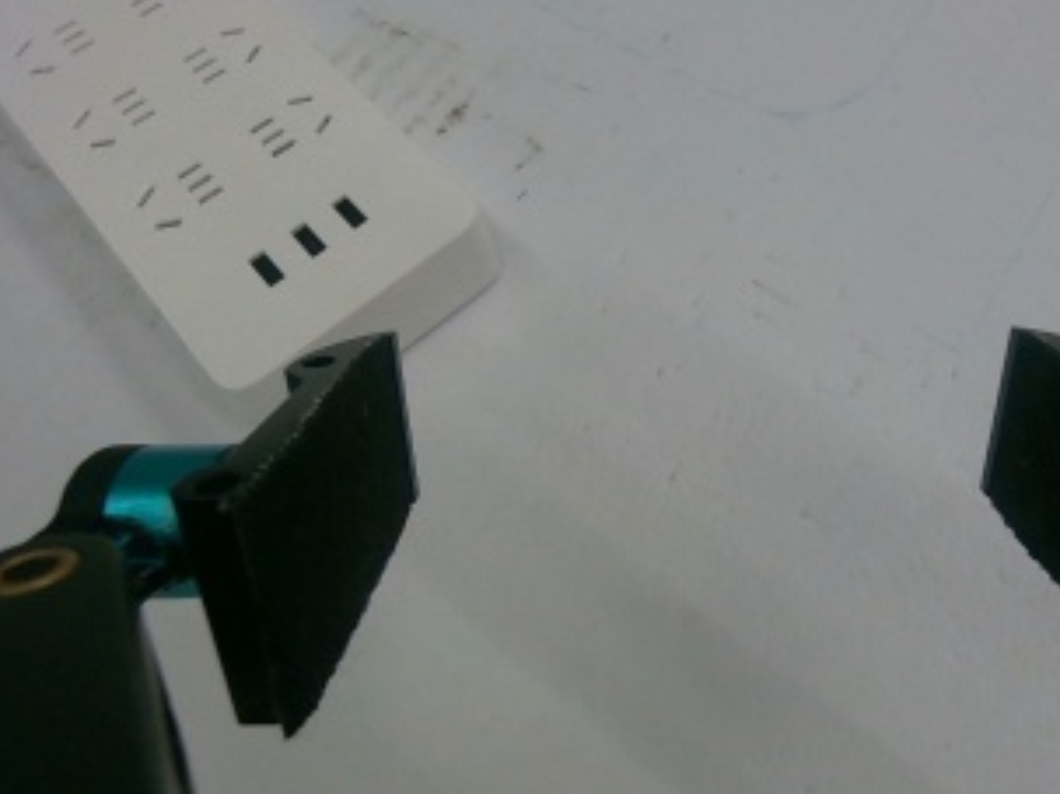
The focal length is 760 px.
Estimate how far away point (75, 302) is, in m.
0.240
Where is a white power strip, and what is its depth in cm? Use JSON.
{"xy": [271, 208], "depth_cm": 21.5}
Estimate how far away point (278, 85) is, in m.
0.234
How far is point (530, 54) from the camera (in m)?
0.276
